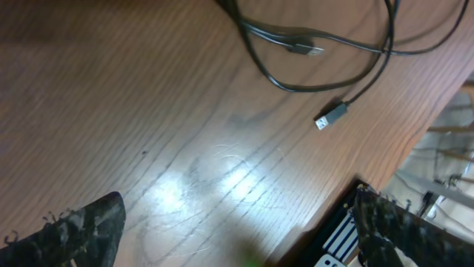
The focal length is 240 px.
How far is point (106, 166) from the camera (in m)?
0.203
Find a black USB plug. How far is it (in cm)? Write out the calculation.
Position in the image: (335, 110)
Endpoints: (316, 125), (345, 102)
Apparent size = √((345 - 316)² + (125 - 102)²) = 37 px
True size ≈ 4.5 cm
Depth = focal length · true size / apparent size = 240 · 4.5 / 37 = 29.2 cm
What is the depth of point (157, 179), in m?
0.223
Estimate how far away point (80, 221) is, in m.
0.071
